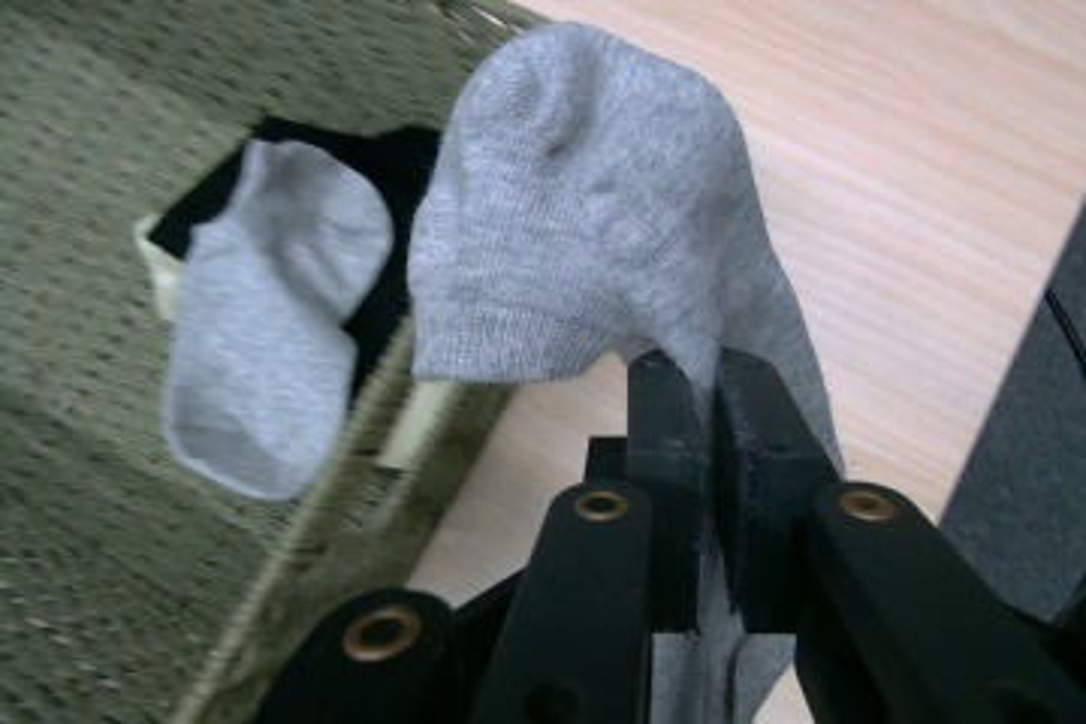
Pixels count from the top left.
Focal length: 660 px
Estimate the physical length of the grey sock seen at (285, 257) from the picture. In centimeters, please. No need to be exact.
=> 14 cm
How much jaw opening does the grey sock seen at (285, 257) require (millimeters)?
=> 70 mm
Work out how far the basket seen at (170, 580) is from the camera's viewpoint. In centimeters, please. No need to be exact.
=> 29 cm
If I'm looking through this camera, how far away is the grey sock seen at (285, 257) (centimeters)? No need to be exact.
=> 27 cm
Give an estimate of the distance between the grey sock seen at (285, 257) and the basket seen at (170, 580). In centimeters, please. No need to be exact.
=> 16 cm
